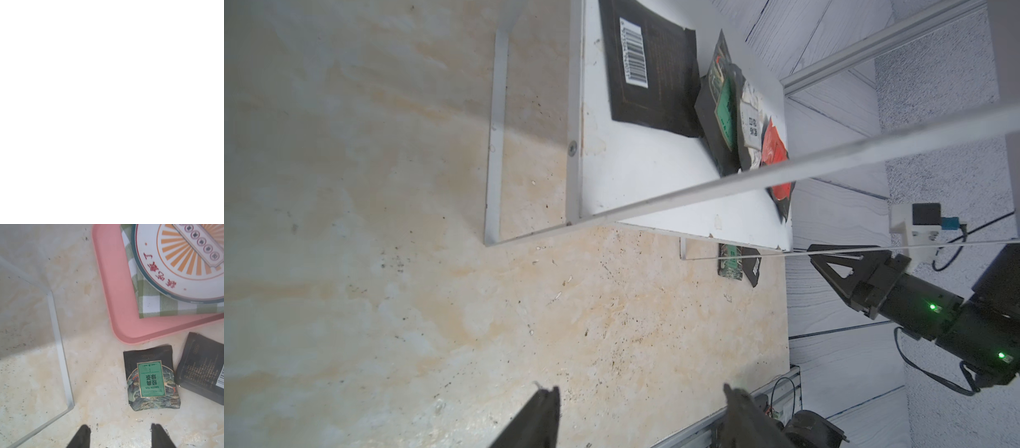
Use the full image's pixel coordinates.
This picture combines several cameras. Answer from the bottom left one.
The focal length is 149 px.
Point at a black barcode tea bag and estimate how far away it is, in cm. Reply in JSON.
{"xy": [211, 369], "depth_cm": 21.3}
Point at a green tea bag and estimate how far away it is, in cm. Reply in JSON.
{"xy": [151, 378], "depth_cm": 22.6}
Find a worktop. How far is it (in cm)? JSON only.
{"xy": [211, 431], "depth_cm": 21.0}
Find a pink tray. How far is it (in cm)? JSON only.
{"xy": [112, 293], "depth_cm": 24.7}
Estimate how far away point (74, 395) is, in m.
0.252
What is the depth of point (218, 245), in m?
0.208
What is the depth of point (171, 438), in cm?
21.9
